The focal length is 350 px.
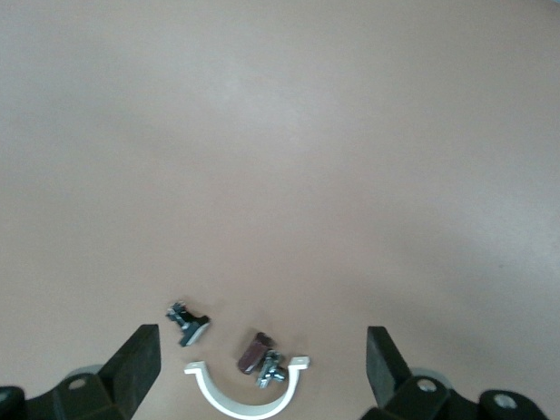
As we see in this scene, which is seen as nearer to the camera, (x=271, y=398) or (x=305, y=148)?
(x=305, y=148)

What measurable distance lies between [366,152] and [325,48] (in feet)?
0.50

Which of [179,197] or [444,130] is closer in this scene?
[444,130]

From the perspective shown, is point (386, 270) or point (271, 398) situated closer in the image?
point (386, 270)

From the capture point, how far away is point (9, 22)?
22.46 inches

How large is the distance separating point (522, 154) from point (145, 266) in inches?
22.60

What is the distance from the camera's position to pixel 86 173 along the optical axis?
1.895ft

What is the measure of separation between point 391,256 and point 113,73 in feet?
1.65

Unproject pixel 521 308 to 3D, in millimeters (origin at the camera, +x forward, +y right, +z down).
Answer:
(471, 331, 136)

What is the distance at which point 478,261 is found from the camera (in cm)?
47.5

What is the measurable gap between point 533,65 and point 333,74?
9.81 inches

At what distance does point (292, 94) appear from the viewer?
0.50 m

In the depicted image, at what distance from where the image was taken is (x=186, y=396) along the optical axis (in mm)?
593

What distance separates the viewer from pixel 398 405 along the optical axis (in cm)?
9.4

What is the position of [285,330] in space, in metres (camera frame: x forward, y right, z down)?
(0.543, 0.009, 0.187)

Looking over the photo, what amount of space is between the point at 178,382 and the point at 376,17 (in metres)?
0.64

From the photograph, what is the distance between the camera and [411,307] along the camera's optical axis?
19.70 inches

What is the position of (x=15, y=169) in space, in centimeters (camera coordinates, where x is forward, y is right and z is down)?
(60.3, -45.1, -7.0)

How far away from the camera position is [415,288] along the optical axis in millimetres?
496

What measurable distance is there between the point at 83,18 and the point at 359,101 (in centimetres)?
44.4

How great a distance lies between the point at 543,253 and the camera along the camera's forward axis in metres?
0.46
